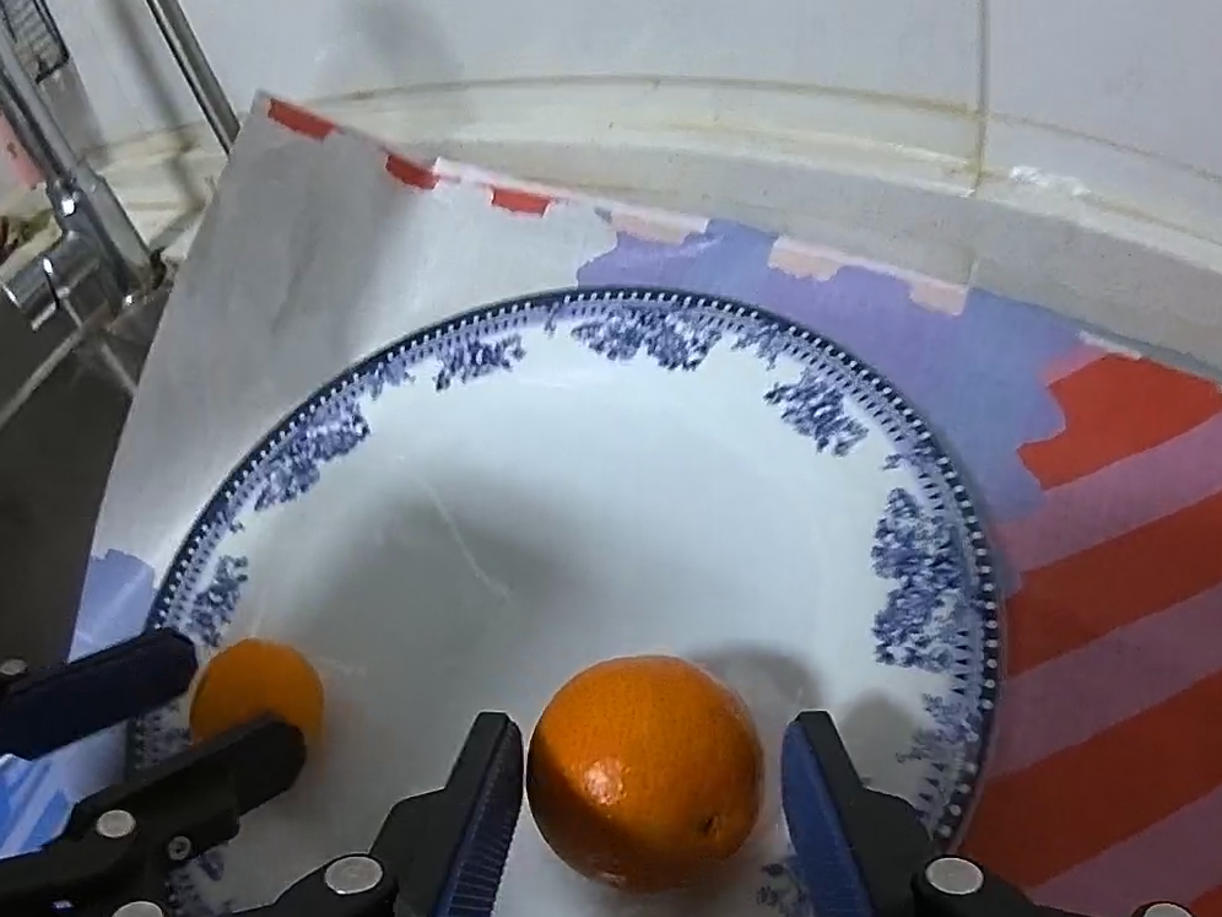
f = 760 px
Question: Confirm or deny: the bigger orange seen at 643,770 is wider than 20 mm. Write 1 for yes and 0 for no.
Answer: 1

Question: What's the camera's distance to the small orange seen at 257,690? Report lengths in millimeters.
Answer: 149 mm

